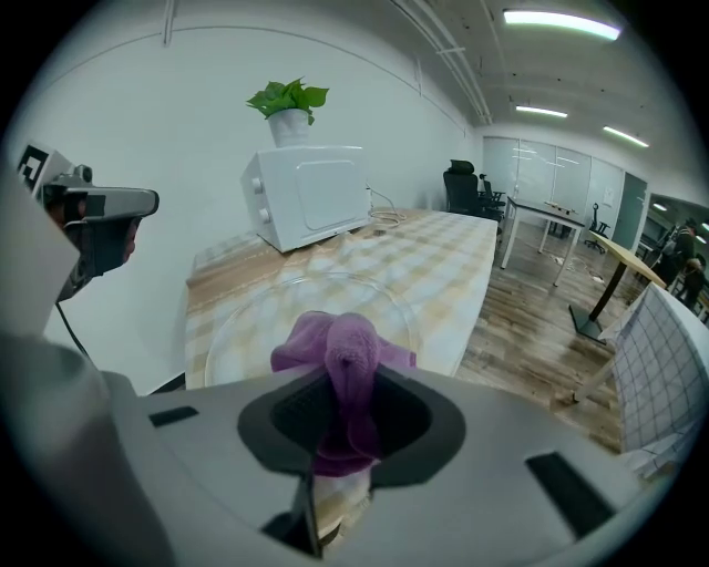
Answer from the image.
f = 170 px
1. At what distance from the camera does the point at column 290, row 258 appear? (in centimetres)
I'd say 39.5 centimetres.
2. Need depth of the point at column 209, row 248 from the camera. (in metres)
About 0.664 metres.
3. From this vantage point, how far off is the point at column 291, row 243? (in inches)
Estimated at 15.9 inches.
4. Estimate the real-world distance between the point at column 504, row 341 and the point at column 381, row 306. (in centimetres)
roughly 123.7 centimetres
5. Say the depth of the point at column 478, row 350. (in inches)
Estimated at 34.3 inches.
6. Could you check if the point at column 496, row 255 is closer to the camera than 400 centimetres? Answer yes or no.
yes
